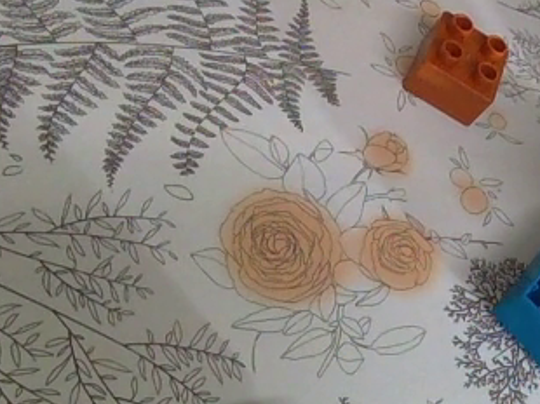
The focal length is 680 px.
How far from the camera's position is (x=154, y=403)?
0.19 metres

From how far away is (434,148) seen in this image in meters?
0.26

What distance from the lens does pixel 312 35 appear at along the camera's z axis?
26.3 centimetres

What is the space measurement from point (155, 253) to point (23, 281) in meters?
0.04

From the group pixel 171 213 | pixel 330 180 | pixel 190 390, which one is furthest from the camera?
pixel 330 180

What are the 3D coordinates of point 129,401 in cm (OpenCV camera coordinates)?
(-3.7, 5.3, 18.9)

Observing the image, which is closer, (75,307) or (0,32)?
(75,307)

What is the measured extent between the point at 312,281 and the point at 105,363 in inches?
2.59

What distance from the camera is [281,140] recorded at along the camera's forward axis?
23.8 centimetres

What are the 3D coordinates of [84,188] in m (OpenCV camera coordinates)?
(-0.053, -0.004, 0.212)

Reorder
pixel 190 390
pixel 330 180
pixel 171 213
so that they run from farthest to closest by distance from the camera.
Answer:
pixel 330 180 → pixel 171 213 → pixel 190 390

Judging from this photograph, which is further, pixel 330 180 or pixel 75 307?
pixel 330 180

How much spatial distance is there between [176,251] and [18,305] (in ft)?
0.14

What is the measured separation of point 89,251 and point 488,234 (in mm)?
138

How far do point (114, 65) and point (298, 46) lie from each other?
0.222ft

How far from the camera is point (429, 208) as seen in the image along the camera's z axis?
0.799 ft

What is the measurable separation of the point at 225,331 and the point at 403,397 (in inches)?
2.34

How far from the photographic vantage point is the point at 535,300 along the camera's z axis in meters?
0.22

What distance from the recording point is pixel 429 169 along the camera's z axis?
25.1 cm

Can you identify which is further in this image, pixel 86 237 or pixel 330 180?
pixel 330 180

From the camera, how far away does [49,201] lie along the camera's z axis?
0.21 meters

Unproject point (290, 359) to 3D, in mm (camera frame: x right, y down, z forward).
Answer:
(6, 47, 206)

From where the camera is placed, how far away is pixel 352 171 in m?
0.24
